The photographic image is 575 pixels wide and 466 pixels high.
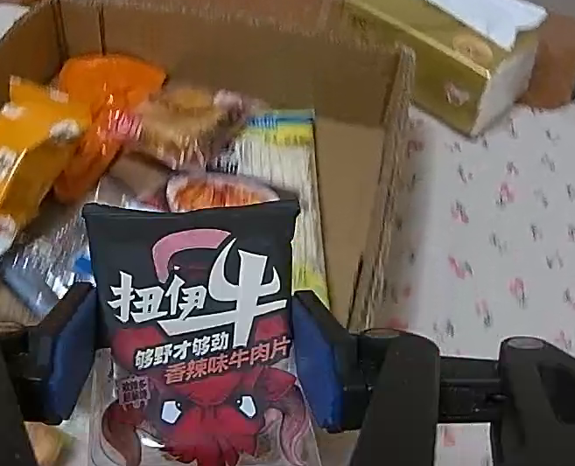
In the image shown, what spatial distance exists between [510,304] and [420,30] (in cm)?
20.2

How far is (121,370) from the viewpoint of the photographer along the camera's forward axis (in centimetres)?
12.7

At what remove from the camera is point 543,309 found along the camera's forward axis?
0.38 metres

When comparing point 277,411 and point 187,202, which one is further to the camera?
point 187,202

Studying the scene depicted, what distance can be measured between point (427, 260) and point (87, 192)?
8.15 inches

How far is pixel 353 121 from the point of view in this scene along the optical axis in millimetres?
443

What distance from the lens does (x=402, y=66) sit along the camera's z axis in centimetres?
39.8

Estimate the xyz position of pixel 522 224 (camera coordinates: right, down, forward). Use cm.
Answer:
(15.8, -0.3, 41.7)

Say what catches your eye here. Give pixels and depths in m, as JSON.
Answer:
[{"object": "black beef-snack packet", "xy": [189, 275], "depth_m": 0.138}, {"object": "gold tissue box", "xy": [452, 51], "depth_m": 0.432}]

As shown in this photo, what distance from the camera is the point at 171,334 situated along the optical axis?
0.432 ft

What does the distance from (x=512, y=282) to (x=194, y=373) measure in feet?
0.98

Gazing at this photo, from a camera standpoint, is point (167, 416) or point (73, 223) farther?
point (73, 223)

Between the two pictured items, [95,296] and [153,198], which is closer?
[95,296]

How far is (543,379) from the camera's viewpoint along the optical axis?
92 millimetres

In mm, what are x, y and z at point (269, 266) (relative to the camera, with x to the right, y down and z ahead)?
(-4, 7, 143)

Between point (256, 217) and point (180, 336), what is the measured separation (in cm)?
3.3

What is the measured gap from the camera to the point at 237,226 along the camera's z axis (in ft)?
0.48

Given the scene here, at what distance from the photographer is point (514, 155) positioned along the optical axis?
1.509 feet
